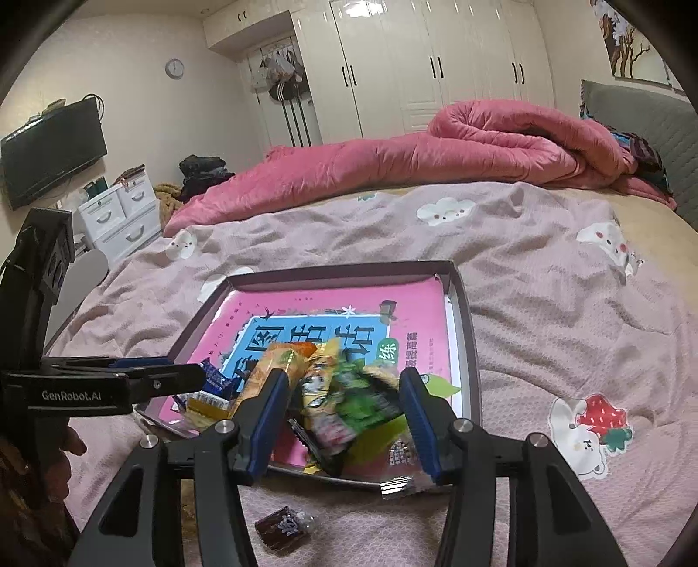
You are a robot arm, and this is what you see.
Operator: I need the actual distance from the spot at 310,121 to the spot at 323,293, not the on-screen one. Measure in centimetres. Round it. Digits only.
Robot: 318
Operator: How far back from the lens is the spot at 461,181? Measure in centimetres. Round it. Digits only.
Robot: 59
Operator: Estimate the camera's range to the spot at 261,125. Measure in centimetres. Round it. Digits only.
Robot: 271
Operator: I want to know how far the spot at 337,305 is from the camera. Measure in centimetres. Round it. Digits only.
Robot: 30
Operator: The spot at 292,244 farther than the spot at 467,247 by? Measure in centimetres. Round it. Digits only.
Robot: 11
Operator: How far is the spot at 323,293 from me, looking through this camera? Measure in centimetres. Round it. Digits only.
Robot: 32
